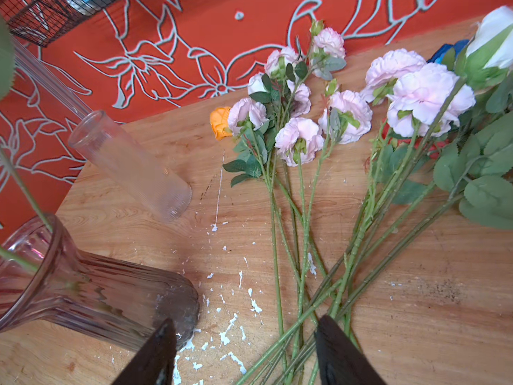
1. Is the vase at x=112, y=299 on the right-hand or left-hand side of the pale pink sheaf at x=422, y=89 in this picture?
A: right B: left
B
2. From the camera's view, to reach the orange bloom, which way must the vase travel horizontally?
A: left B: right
B
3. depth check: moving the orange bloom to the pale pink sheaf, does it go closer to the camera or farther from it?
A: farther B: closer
B
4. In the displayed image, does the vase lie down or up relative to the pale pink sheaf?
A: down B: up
A
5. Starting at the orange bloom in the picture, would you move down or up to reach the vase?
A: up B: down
B
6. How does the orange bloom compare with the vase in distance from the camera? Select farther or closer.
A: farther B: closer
A
